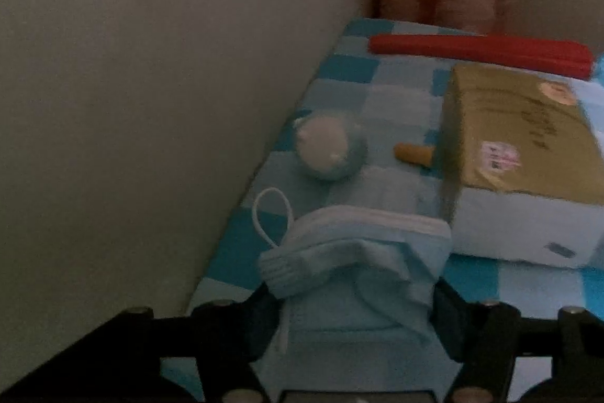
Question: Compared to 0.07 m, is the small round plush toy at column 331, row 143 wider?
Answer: no

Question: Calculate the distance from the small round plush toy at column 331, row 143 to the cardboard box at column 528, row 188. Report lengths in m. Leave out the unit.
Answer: 0.114

